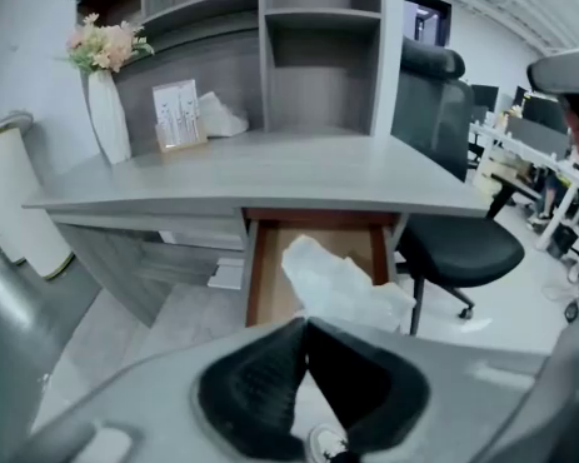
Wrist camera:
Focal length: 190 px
### camera to the open wooden drawer at [266, 272] distance pls
28.7 cm

### Which sits closer to the camera, pixel [342, 215] or pixel [364, 200], in this frame?
Pixel [364, 200]

### For this image, determine the depth of pixel [439, 252].
43.0 cm

### How far into the scene is pixel [325, 212], counting from the camera?
22.6 cm

### How far from the camera would you say pixel [370, 114] is?
37.4 cm

### What distance separates pixel [423, 85] from the open wooden drawer at [266, 272]?
93.3 cm

